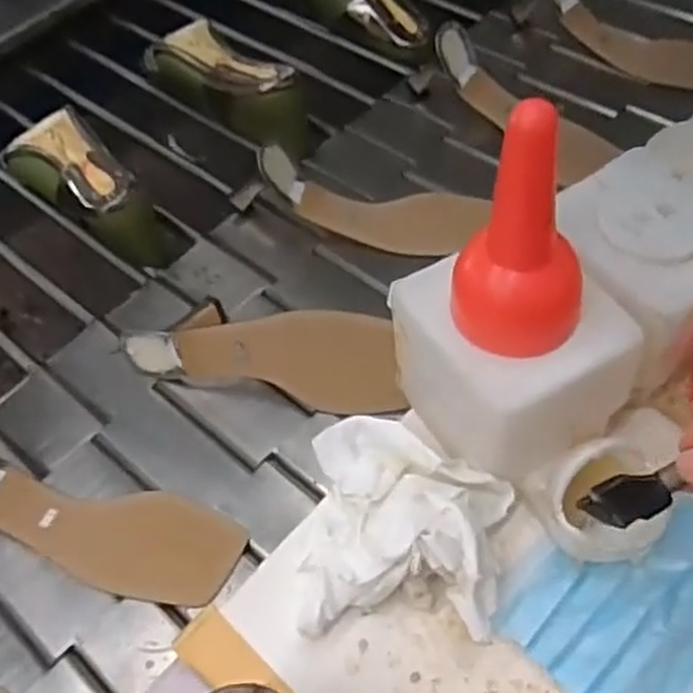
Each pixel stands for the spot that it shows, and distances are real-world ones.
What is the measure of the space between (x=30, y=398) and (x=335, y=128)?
409 millimetres

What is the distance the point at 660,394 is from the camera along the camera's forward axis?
491 millimetres

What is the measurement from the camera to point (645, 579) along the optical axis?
432 millimetres

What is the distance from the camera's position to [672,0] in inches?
34.25

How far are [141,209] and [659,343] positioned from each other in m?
0.47

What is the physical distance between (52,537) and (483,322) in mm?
356

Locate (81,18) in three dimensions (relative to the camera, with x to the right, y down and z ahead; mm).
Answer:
(-323, -398, 970)

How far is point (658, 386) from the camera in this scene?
0.48 m

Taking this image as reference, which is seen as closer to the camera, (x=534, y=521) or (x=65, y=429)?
(x=534, y=521)

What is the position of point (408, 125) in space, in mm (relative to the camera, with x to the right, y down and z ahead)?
(66, -229, 802)

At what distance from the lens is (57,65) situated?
949mm

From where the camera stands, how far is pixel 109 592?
53.3 centimetres

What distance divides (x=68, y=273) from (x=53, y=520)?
1.433ft

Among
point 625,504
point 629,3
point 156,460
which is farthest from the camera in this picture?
point 629,3

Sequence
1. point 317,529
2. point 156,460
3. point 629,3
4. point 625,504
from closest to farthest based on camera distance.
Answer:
1. point 625,504
2. point 317,529
3. point 156,460
4. point 629,3

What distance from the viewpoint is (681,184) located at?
1.531ft

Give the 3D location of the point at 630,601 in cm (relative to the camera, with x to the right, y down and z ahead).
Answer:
(16.6, 14.9, 42.3)

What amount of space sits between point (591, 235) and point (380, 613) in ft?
0.86

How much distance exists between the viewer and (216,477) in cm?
57.4

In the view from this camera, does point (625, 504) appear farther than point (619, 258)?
No

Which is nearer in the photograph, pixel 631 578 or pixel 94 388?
pixel 631 578

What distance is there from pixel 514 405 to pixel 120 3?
844 millimetres

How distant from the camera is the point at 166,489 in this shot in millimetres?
574
